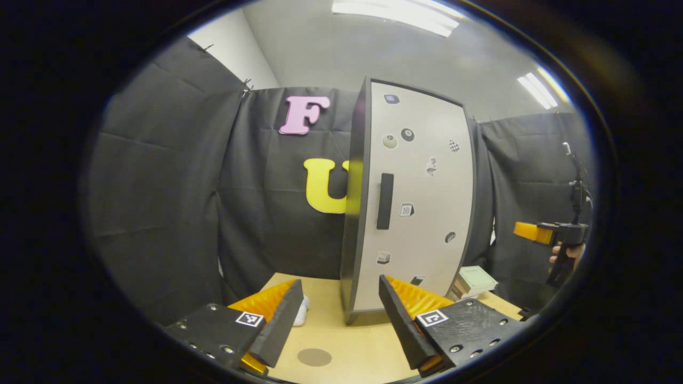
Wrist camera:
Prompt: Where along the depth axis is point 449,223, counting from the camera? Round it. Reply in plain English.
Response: Point 449,223 lies at roughly 42 centimeters from the camera.

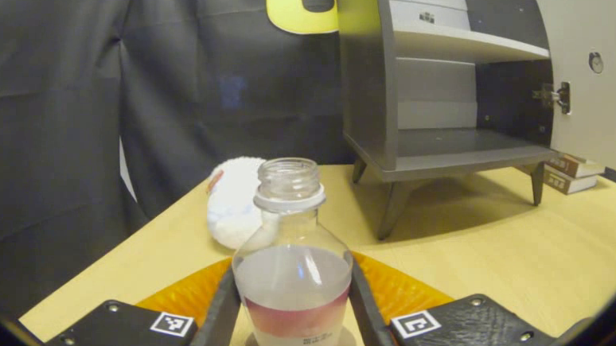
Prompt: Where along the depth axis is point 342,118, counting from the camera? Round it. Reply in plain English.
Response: Point 342,118 lies at roughly 74 centimeters from the camera.

